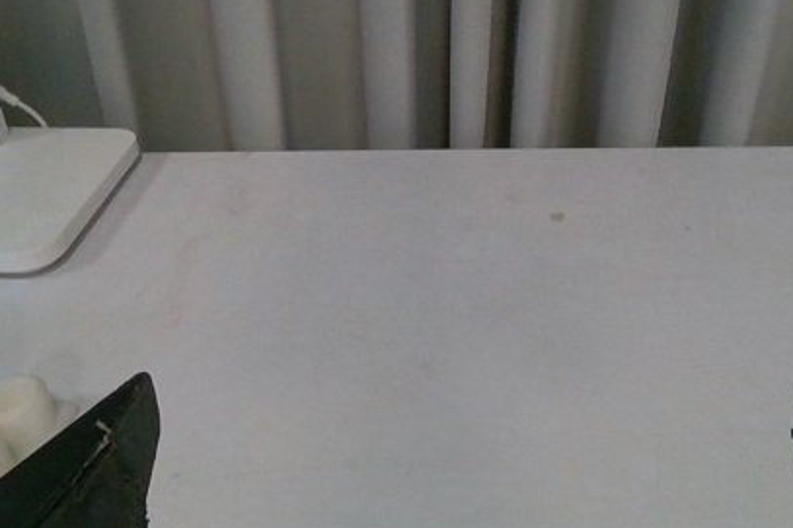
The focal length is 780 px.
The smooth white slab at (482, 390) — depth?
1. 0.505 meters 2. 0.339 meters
2
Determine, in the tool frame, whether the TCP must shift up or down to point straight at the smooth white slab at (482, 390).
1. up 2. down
2
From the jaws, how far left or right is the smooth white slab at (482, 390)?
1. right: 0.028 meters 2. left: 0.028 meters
1
